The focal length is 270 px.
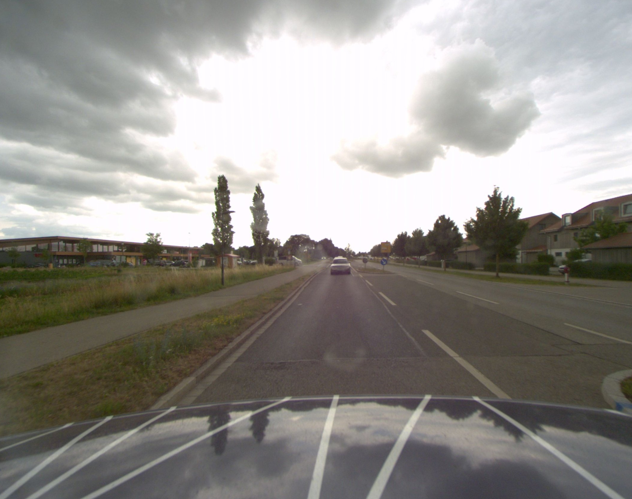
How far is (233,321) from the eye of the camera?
6.38 metres

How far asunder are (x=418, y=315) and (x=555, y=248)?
49.6m

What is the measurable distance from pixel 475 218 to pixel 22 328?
25.4 m

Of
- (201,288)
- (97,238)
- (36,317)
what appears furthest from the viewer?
(97,238)

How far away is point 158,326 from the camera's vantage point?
6.84 meters

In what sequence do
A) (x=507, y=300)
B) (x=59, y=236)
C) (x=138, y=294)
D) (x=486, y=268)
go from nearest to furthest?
(x=507, y=300) < (x=138, y=294) < (x=486, y=268) < (x=59, y=236)

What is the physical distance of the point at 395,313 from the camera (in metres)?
7.59

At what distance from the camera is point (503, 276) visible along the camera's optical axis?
2416cm

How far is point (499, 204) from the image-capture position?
20632 mm

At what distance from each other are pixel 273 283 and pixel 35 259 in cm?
8942

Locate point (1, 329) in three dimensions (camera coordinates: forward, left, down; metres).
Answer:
(6.40, 6.79, 1.76)

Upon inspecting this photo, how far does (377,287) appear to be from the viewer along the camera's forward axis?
45.4 ft

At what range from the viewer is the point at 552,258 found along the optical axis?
38.4m

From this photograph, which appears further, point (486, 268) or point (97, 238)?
point (97, 238)

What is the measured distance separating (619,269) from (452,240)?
1552 centimetres

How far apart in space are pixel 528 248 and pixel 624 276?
39.2 meters

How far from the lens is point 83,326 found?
7.35 meters

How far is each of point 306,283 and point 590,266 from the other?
20983 mm

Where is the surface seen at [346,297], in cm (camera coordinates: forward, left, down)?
(1085, -127, 196)

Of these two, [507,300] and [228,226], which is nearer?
[507,300]

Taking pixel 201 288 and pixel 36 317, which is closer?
pixel 36 317

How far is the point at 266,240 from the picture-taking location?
52.4 metres

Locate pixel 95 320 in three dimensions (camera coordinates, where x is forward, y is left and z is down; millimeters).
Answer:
(7934, 6043, 1968)
